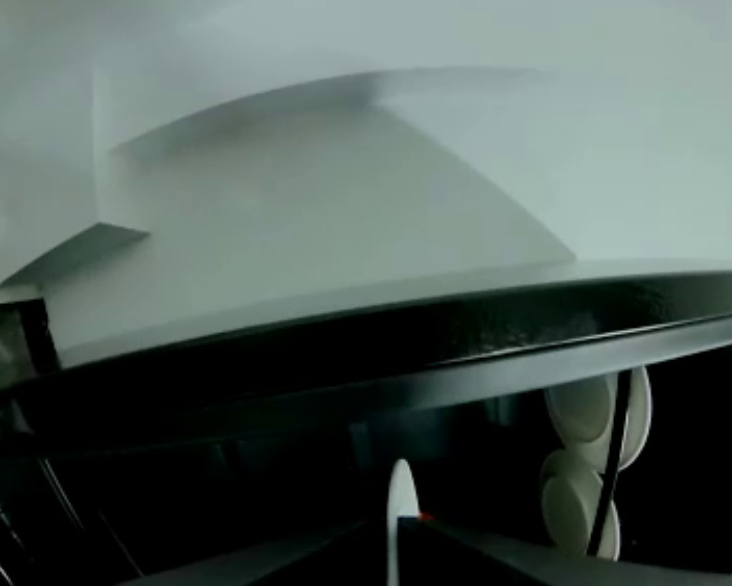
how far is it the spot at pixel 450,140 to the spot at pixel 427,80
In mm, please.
28 mm

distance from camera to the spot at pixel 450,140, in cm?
12.6 cm

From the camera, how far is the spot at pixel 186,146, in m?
0.135 m

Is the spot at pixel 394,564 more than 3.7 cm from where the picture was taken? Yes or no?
Yes

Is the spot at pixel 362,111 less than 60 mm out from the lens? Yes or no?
No

